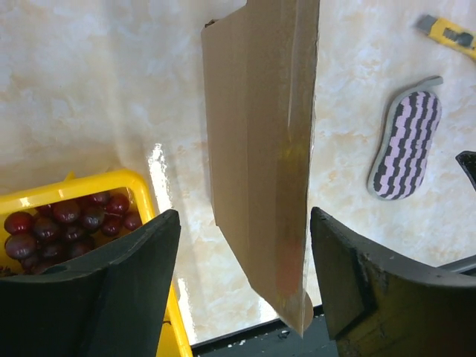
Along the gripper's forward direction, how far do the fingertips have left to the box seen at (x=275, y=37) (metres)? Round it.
Approximately 0.07 m.
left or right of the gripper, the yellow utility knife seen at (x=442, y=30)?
From what I can see, right.
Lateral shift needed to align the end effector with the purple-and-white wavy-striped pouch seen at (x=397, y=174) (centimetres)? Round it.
It comes to 20 cm to the right.
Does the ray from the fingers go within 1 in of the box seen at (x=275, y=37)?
nope
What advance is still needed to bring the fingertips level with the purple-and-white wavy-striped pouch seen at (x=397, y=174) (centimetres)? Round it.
Still 17 cm.
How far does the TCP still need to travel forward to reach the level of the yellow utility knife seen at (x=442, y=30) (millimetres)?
I'd say 274 mm.
